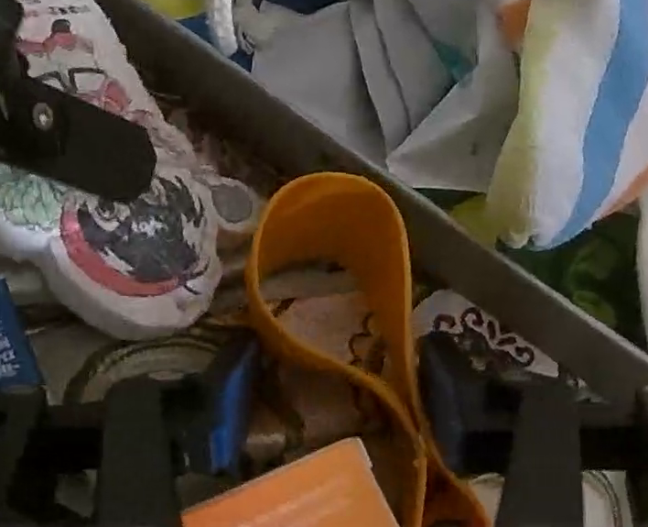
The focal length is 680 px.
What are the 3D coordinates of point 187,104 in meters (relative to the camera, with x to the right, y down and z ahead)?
(-0.041, -0.046, 0.195)

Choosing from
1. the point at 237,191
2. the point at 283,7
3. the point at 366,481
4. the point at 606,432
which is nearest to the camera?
the point at 606,432

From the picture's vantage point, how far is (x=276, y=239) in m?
0.159

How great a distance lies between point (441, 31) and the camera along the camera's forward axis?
0.201 meters

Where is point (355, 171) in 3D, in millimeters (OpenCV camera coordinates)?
(8, -23, 171)

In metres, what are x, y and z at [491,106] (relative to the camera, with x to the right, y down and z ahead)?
(0.044, -0.041, 0.172)

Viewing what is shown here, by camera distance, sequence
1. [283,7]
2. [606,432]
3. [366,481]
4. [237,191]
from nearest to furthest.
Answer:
[606,432], [366,481], [237,191], [283,7]

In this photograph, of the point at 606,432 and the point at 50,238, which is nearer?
the point at 606,432

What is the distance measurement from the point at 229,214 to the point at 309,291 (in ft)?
0.093

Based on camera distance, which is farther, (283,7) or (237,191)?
(283,7)

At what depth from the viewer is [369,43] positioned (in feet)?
0.680

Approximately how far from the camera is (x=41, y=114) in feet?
0.397

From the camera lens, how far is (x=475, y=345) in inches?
7.34

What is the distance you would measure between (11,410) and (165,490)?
0.029m

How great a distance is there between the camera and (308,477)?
11.6cm

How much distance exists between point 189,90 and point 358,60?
0.182ft

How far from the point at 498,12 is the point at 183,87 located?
0.092 metres

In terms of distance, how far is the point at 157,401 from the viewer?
9.0 centimetres

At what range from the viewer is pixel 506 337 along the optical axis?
0.189 metres

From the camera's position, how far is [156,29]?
0.588 ft

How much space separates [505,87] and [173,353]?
0.107 meters

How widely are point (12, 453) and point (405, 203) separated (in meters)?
0.119
